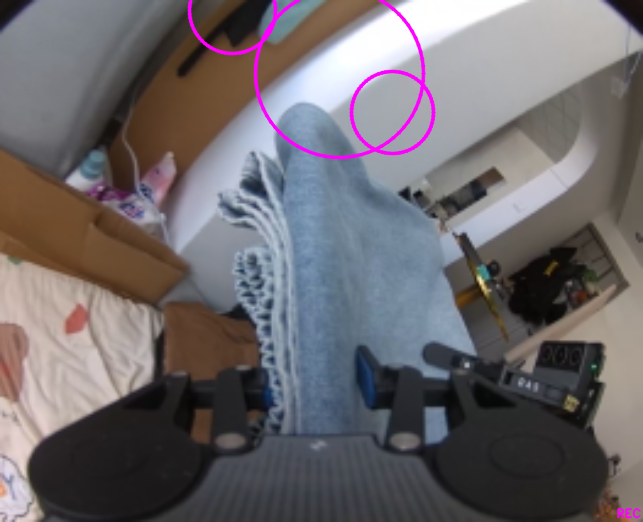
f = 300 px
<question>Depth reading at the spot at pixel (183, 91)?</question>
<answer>53.1 cm.</answer>
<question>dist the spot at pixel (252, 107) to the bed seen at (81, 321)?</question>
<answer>60.9 cm.</answer>
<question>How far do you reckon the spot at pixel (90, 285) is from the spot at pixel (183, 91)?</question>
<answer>48.5 cm.</answer>
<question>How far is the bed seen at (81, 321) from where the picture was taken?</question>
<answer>44.9 cm.</answer>
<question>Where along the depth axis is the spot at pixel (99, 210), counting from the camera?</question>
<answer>41.7 cm.</answer>
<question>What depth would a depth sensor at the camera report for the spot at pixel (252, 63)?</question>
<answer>51.9 cm.</answer>
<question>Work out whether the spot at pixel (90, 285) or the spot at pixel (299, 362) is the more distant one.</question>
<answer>The spot at pixel (90, 285).</answer>
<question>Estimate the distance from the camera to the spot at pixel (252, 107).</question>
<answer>60.0 cm.</answer>
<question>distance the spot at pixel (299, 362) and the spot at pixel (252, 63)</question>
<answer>66.8 cm.</answer>
